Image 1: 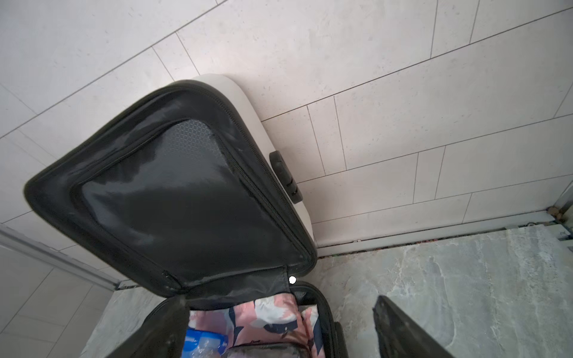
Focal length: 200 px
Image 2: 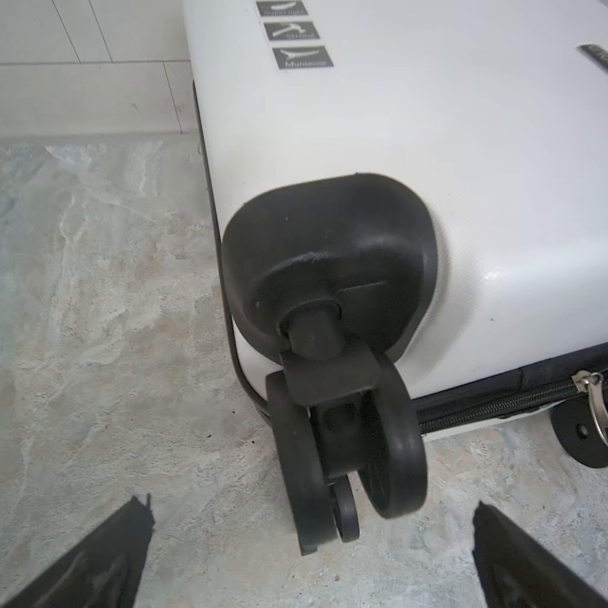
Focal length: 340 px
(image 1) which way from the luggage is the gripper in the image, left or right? right
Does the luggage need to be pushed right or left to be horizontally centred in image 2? left
